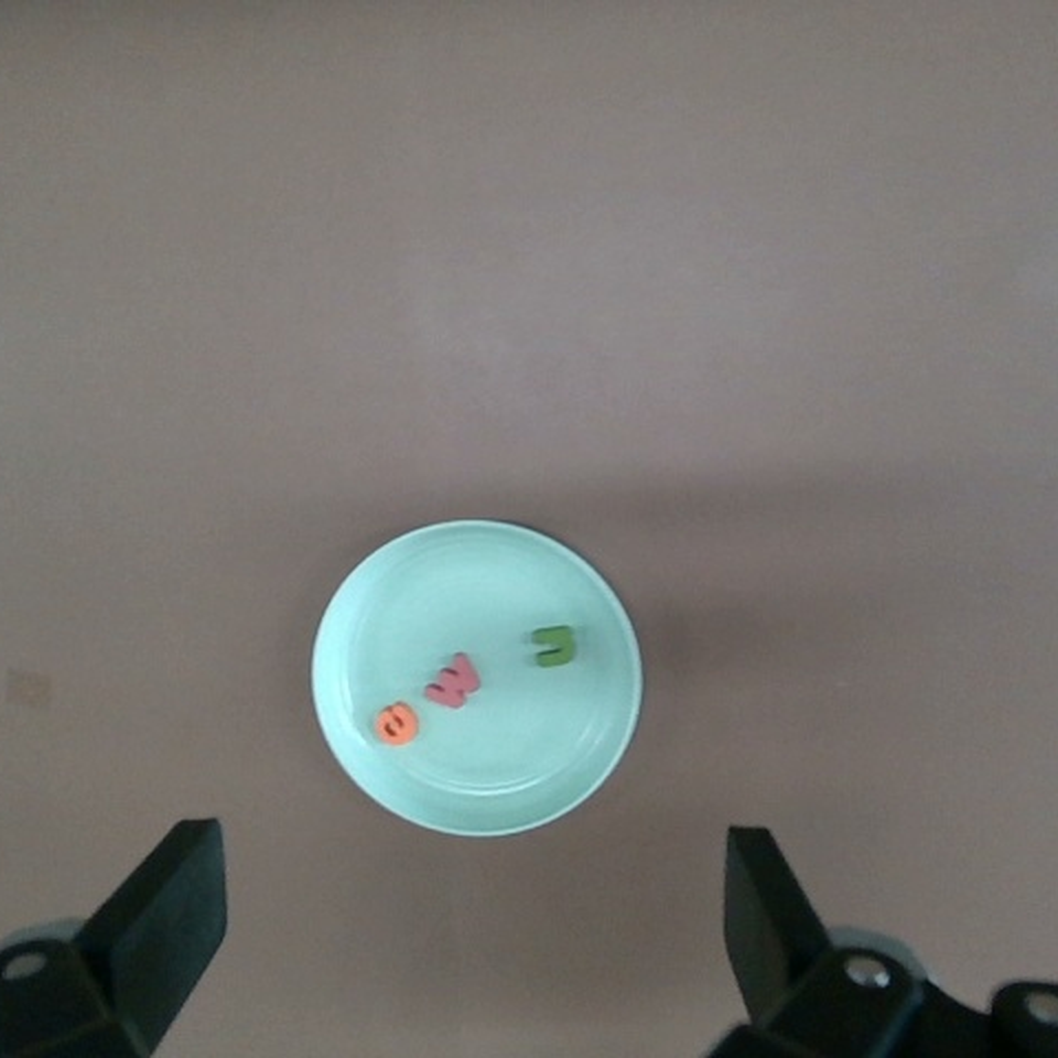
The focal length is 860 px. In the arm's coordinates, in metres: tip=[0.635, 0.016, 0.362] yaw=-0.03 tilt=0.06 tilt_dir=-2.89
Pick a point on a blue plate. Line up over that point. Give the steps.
Blue plate: at (505, 754)
Spot straight below the gripper: (551, 554)
Error right in the image ≈ -0.030 m
Error up in the image ≈ -0.130 m
Image right, in the arm's axes = (cos(yaw), sin(yaw)) = (cos(-0.03), sin(-0.03)) = (1.000, -0.030)
Image up, in the arm's axes = (-sin(yaw), cos(yaw)) = (0.030, 1.000)
Move = error right * image right + error up * image up = -0.030 * (1.000, -0.030) + (-0.130) * (0.030, 1.000) = (-0.034, -0.129) m
New position = tip + move = (0.635, 0.016) + (-0.034, -0.129) = (0.601, -0.113) m
Length of the move = sqrt((-0.034)^2 + (-0.129)^2) = 0.133 m
Lined up before moving (within 0.02 m)? 0.133 >= 0.02, so no
